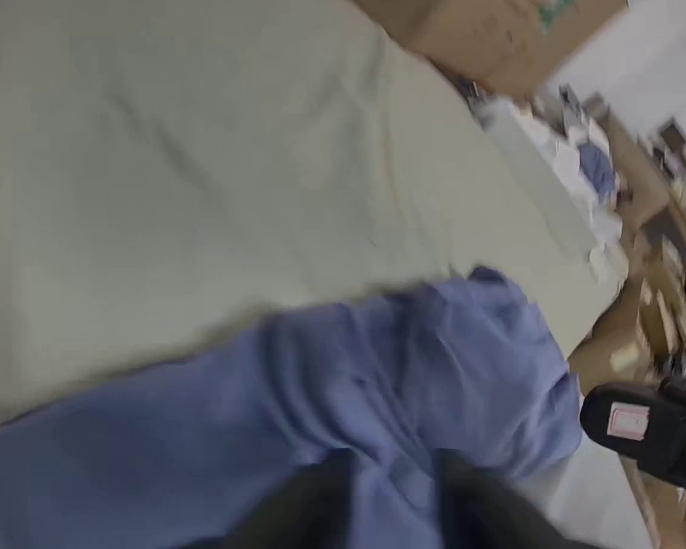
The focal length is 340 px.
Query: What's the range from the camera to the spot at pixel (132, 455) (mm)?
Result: Somewhere near 118 mm.
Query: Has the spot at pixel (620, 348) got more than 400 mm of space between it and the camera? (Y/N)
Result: Y
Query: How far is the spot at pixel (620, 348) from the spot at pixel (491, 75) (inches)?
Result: Approximately 38.6 in.
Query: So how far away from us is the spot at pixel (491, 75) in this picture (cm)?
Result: Around 72.7 cm.
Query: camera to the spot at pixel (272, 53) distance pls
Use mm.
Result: Estimated at 340 mm.
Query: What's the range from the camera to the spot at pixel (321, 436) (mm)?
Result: The spot at pixel (321, 436) sits about 152 mm away.
